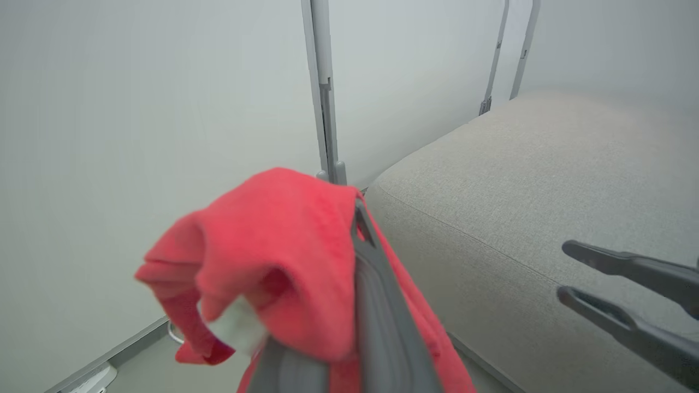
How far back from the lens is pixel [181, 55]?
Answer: 46 centimeters
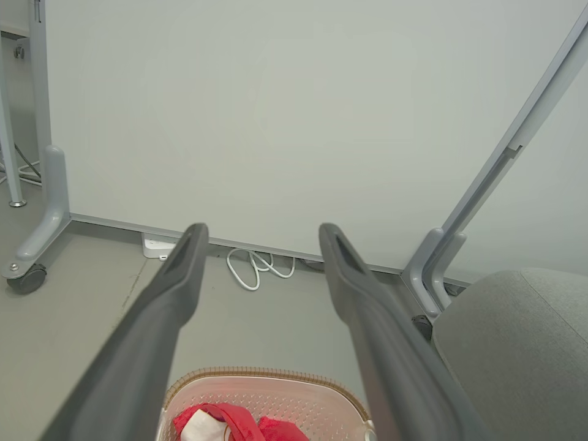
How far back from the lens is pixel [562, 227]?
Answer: 89 centimeters
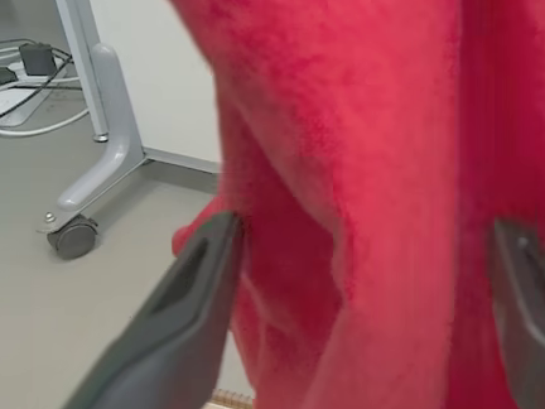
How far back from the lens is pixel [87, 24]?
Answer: 89 centimeters
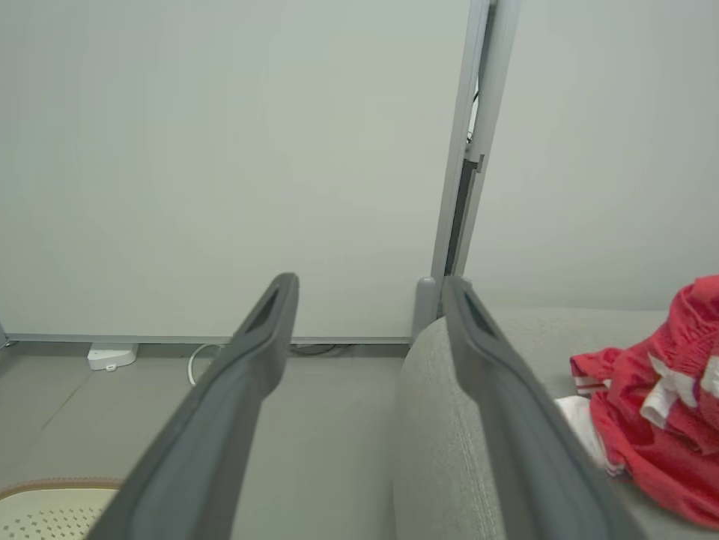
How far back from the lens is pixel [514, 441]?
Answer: 6 centimeters
